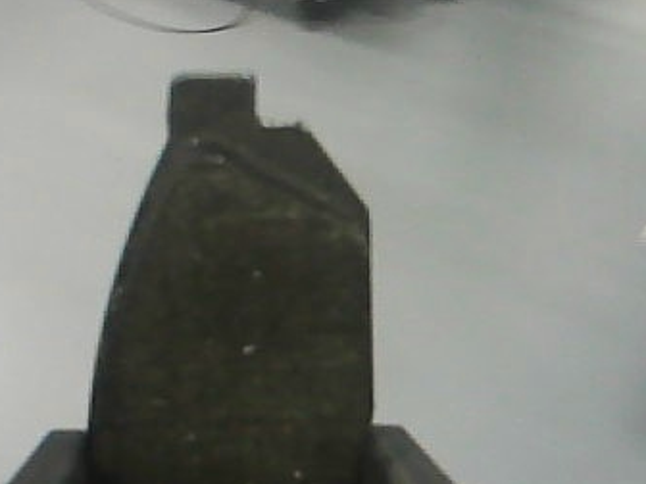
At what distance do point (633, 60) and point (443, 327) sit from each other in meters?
0.966

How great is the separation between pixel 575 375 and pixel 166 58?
1.169 metres

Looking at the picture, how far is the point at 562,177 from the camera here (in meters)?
1.867

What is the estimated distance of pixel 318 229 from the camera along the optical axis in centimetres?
11.6

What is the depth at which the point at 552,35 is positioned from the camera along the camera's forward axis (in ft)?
7.415

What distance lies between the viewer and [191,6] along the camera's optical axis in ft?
7.640

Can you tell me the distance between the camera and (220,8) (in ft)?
7.619

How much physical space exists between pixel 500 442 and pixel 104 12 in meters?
1.471

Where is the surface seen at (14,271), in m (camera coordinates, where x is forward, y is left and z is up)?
(1.615, 0.537, -0.052)

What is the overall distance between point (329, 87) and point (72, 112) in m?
0.556

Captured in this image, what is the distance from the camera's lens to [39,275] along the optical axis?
161.3cm

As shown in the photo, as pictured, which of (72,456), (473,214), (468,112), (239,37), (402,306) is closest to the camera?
(72,456)

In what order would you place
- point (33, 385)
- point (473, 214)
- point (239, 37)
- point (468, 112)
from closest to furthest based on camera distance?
1. point (33, 385)
2. point (473, 214)
3. point (468, 112)
4. point (239, 37)

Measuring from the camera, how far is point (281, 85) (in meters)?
2.079

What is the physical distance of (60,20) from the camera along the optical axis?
2265 millimetres

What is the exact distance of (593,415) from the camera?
4.719 ft

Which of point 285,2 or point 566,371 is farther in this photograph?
point 285,2

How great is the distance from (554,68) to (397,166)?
514 millimetres

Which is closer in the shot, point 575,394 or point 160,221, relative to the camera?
point 160,221

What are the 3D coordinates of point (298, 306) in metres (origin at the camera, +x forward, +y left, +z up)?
(0.116, 0.003, -0.008)

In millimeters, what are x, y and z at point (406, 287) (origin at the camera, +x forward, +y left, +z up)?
(1620, -139, -76)

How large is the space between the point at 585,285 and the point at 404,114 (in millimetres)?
564

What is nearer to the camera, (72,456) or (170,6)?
(72,456)
